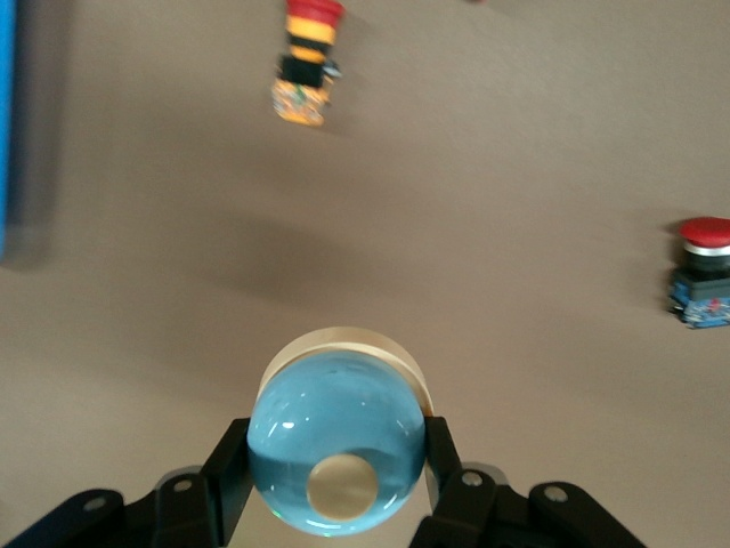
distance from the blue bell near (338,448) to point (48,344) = 413 millimeters.
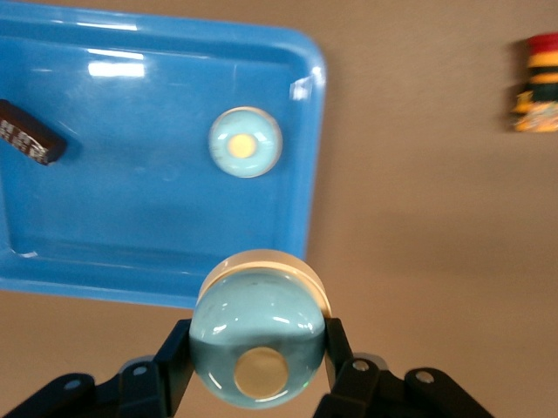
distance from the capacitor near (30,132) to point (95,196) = 77 millimeters.
